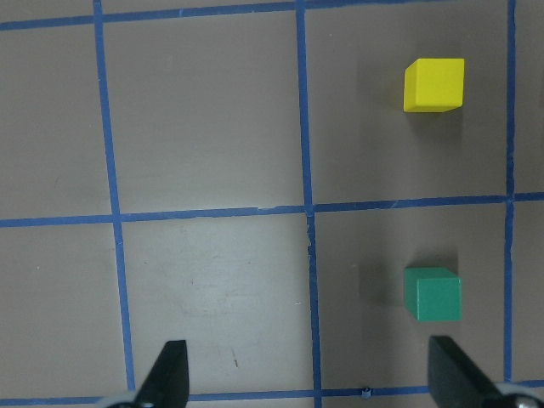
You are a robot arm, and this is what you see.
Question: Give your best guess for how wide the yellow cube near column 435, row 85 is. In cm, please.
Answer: 6.3 cm.

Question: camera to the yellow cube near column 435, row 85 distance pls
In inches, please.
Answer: 16.4 in.

